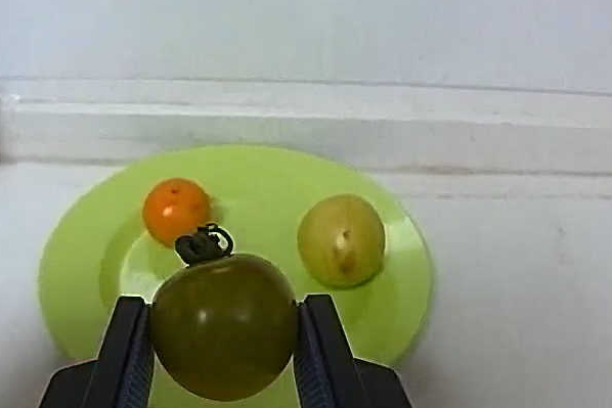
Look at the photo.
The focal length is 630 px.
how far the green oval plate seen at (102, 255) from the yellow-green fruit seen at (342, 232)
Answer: Approx. 141 mm.
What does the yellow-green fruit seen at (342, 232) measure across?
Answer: Approx. 48 mm.
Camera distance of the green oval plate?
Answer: Approx. 366 mm.
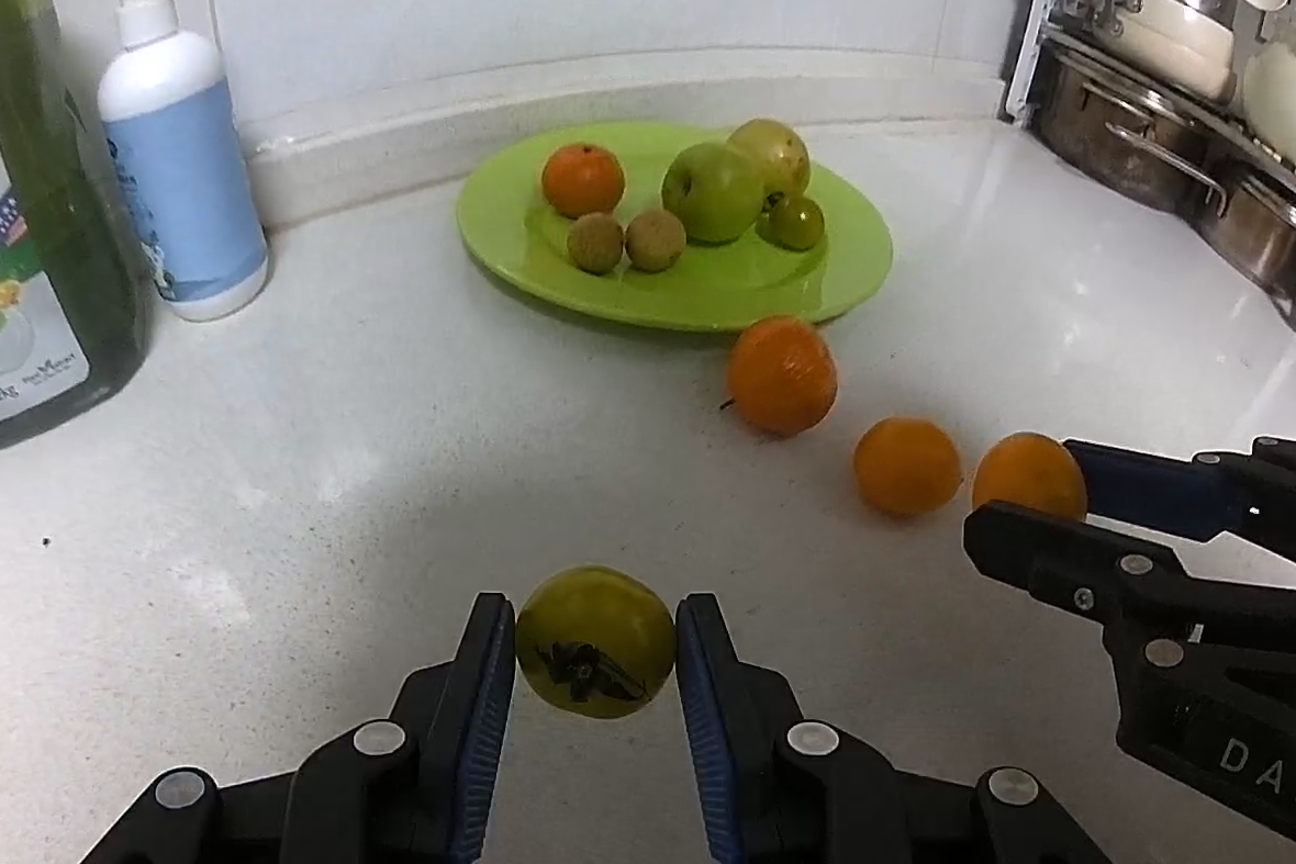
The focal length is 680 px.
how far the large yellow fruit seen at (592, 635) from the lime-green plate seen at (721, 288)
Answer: Approx. 217 mm.
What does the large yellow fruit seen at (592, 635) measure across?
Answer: Approx. 28 mm.
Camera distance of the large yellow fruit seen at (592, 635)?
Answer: Approx. 112 mm.
